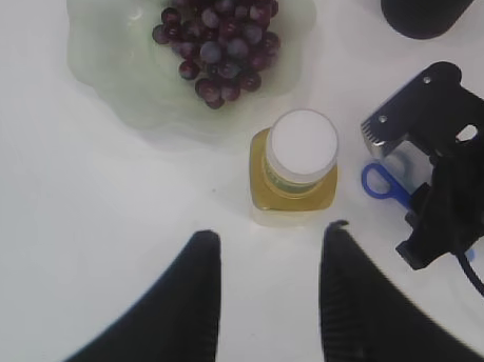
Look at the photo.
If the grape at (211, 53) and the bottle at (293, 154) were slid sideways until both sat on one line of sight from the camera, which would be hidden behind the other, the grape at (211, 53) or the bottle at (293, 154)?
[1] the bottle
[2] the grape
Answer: [2]
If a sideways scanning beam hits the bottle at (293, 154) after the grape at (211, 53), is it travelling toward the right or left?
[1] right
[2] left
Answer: [1]
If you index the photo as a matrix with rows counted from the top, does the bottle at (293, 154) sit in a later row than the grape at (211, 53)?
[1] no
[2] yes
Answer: [2]
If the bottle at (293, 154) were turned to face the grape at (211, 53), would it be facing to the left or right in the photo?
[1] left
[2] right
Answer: [1]
